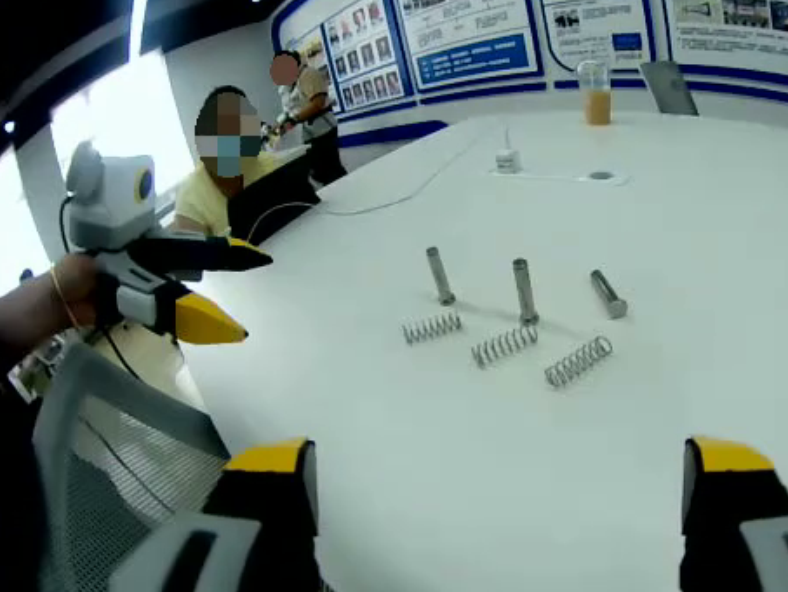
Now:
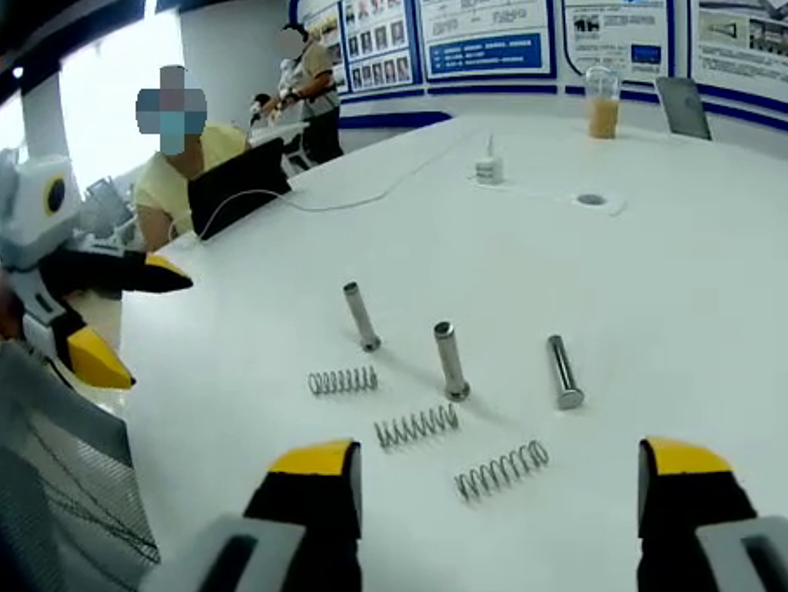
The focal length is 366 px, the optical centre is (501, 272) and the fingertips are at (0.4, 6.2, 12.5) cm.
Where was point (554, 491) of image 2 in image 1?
[618, 379]
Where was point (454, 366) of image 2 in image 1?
[528, 296]
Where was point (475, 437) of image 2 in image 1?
[550, 346]
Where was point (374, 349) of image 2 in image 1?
[451, 302]
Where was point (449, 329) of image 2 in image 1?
[525, 264]
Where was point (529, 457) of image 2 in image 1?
[597, 348]
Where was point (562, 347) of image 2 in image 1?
[602, 277]
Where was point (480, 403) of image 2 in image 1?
[548, 324]
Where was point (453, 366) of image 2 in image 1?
[526, 296]
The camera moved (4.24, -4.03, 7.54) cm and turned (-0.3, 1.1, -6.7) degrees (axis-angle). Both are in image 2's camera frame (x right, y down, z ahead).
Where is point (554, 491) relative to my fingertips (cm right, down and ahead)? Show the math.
Same point in image 1: (618, 379)
Lens distortion: too large to triangulate
Depth ≈ 17.1 cm
Right of the camera ≈ 2.8 cm
Down from the camera ≈ 11.9 cm
From the fingertips = (right, down, depth) − fingertips = (2.8, 11.9, 17.1) − (0.4, 6.2, 12.5) = (2.4, 5.7, 4.6) cm
Between the fingers? no
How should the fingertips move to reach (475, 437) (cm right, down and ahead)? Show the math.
Same point in image 1: (550, 346)
Lens distortion: too large to triangulate
Depth ≈ 20.4 cm
Right of the camera ≈ -1.6 cm
Down from the camera ≈ 10.0 cm
From the fingertips = (right, down, depth) − fingertips = (-1.6, 10.0, 20.4) − (0.4, 6.2, 12.5) = (-2.0, 3.8, 7.9) cm
Between the fingers? no
